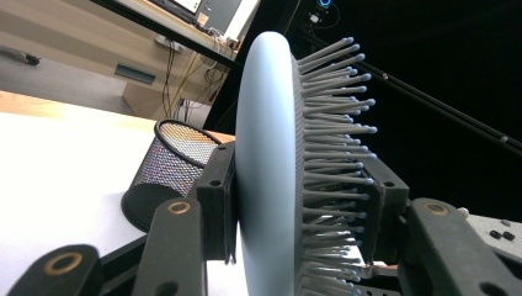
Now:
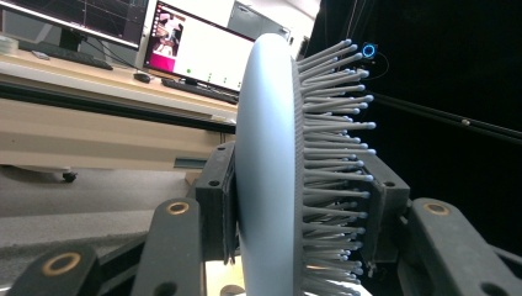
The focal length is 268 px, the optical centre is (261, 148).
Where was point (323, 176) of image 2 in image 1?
moved
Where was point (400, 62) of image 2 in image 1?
[349, 16]
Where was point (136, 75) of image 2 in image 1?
out of view
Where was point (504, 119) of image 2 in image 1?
[411, 78]
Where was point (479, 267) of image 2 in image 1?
on the gripper
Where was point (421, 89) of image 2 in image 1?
[360, 44]
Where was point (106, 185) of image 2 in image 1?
[28, 82]
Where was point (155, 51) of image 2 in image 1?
out of view
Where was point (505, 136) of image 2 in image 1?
[408, 91]
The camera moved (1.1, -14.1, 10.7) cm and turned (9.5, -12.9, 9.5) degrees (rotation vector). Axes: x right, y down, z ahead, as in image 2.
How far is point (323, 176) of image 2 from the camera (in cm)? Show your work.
Same point in image 1: it moved, so can't triangulate
Depth ≈ 9.4 cm
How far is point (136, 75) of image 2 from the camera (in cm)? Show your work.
Same point in image 1: out of view, so can't triangulate
Depth ≈ 130.7 cm
